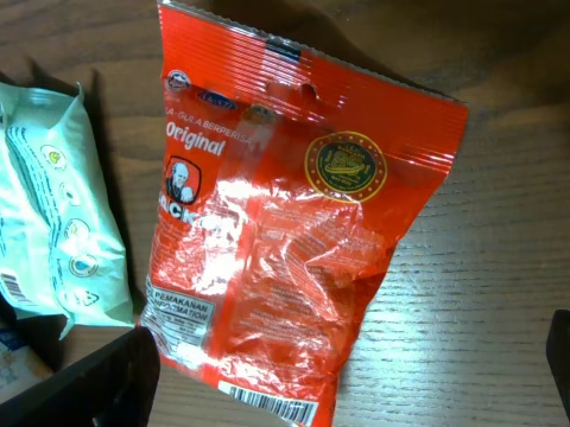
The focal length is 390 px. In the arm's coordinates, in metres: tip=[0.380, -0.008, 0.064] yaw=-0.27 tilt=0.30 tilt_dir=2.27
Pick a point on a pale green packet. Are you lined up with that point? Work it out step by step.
Pale green packet: pixel (52, 249)
Where the gripper would land: (380, 265)
Gap right in the picture ~ -0.163 m
Gap up in the picture ~ -0.010 m, ignoring height (the point only appears above the landing spot because of the viewpoint)
Picture right, in the arm's axes = (cos(yaw), sin(yaw)) = (cos(-0.27), sin(-0.27)) = (0.964, -0.267)
Picture up, in the arm's axes = (-sin(yaw), cos(yaw)) = (0.267, 0.964)
Move = gap right * picture right + gap up * picture up = -0.163 * (0.964, -0.267) + (-0.010) * (0.267, 0.964) = (-0.160, 0.034) m
Goal = tip + move = (0.380, -0.008) + (-0.160, 0.034) = (0.220, 0.026) m
Distance to move = sqrt((-0.160)**2 + 0.034**2) = 0.164 m
Lined up (within 0.02 m)? 0.164 >= 0.02, so no
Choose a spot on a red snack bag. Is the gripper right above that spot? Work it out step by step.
Red snack bag: pixel (314, 146)
Where the gripper would land: (380, 265)
Gap right in the picture ~ -0.024 m
Gap up in the picture ~ 0.045 m
Picture right, in the arm's axes = (cos(yaw), sin(yaw)) = (cos(-0.27), sin(-0.27)) = (0.964, -0.267)
Picture up, in the arm's axes = (-sin(yaw), cos(yaw)) = (0.267, 0.964)
Move = gap right * picture right + gap up * picture up = -0.024 * (0.964, -0.267) + 0.045 * (0.267, 0.964) = (-0.011, 0.050) m
Goal = tip + move = (0.380, -0.008) + (-0.011, 0.050) = (0.369, 0.042) m
Distance to move = sqrt((-0.011)**2 + 0.050**2) = 0.051 m
Lined up (within 0.02 m)? 0.051 >= 0.02, so no
